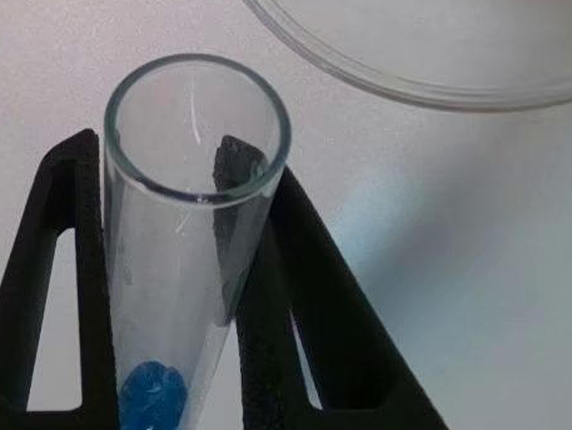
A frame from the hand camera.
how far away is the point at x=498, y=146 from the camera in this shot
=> 188 millimetres
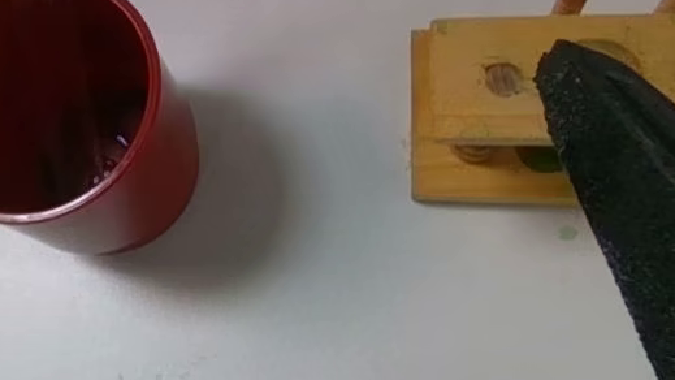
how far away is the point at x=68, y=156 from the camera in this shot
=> 328 millimetres
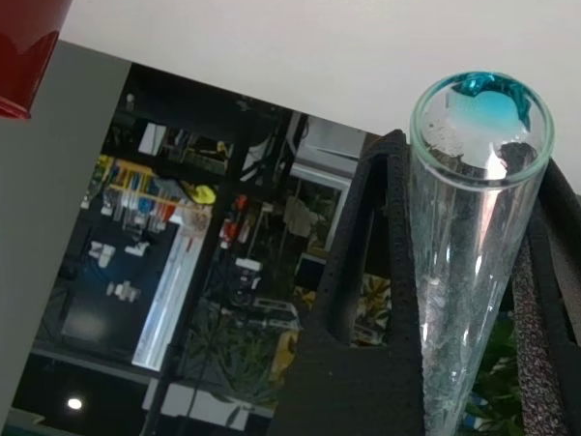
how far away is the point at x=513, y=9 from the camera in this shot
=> 218 millimetres
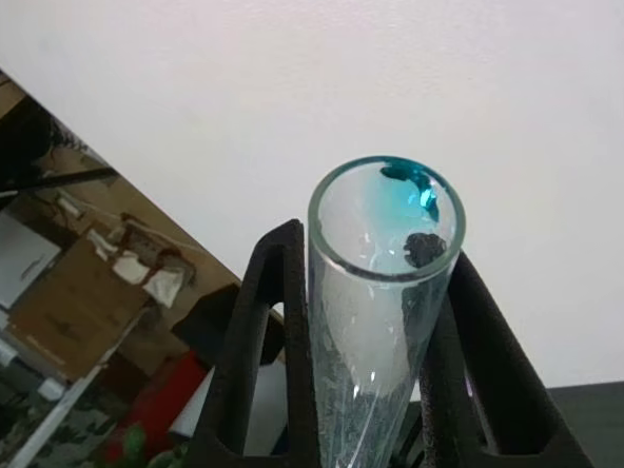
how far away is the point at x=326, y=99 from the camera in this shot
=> 329 millimetres
